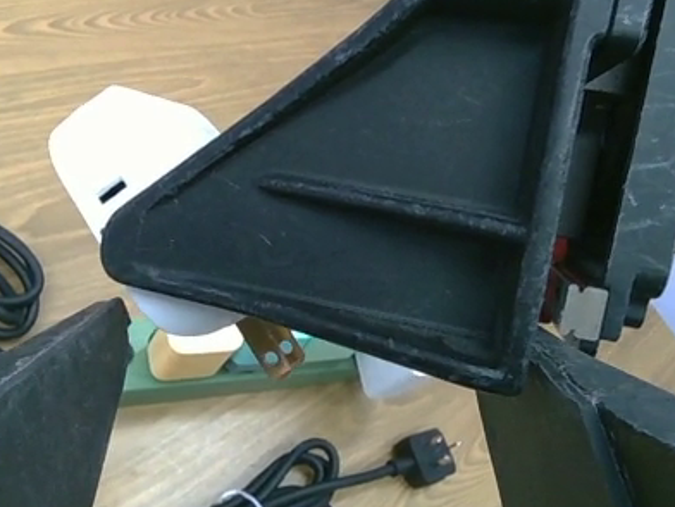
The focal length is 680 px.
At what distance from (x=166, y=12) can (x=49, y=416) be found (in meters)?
0.550

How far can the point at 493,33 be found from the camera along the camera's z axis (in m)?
0.107

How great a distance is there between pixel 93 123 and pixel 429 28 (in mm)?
70

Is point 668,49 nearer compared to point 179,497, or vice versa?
point 668,49

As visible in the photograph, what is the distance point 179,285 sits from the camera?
122 mm

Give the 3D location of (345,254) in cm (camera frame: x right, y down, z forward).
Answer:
(0.1, 0.0, 11.6)

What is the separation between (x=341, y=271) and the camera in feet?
0.382

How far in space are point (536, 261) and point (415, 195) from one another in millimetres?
24

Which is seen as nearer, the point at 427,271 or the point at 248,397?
the point at 427,271

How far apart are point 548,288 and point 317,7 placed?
643 millimetres

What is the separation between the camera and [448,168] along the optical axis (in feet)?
0.364

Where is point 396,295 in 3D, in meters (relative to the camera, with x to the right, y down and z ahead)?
(0.010, 0.007, 0.115)

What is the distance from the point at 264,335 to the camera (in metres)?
0.147

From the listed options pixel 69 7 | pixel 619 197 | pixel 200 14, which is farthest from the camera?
pixel 200 14

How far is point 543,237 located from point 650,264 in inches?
1.02

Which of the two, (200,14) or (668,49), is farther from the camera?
(200,14)

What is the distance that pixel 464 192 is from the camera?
111 millimetres

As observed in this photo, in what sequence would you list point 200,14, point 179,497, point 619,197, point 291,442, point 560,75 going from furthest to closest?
point 200,14 > point 291,442 > point 179,497 > point 619,197 > point 560,75

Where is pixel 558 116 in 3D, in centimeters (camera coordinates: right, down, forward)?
(3.1, -1.9, 9.5)

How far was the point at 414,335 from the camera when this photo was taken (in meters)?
0.111

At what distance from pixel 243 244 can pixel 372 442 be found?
37.6cm

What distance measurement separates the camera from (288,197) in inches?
4.62

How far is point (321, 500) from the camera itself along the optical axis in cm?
41.2
